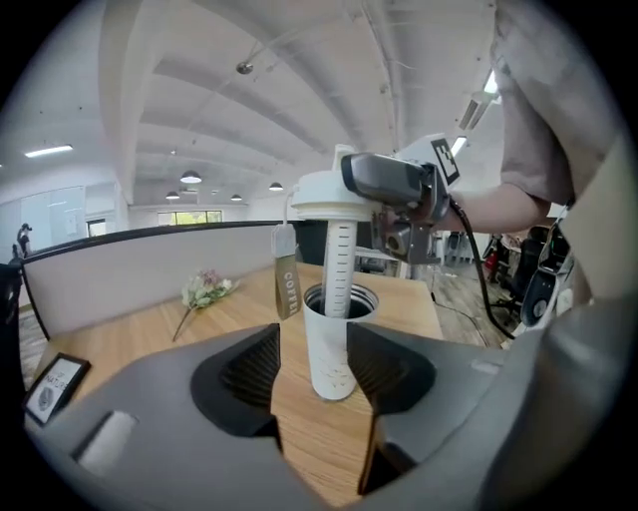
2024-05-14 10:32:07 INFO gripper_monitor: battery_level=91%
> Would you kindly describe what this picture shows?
In a bright office-like room, a gripper's dark jaws are around a white bottle on a wooden table while another gripping device holds a white lid with a marked tube above it, with flowers and a black frame nearby.
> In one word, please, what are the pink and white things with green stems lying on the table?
Flowers
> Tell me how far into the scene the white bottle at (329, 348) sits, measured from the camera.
~14.2 cm
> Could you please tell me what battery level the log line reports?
The log line reports a battery level of 91%.
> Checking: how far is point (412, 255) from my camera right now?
~15.1 cm
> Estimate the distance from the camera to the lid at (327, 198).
~11.2 cm
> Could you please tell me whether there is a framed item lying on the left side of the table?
Yes, there is.
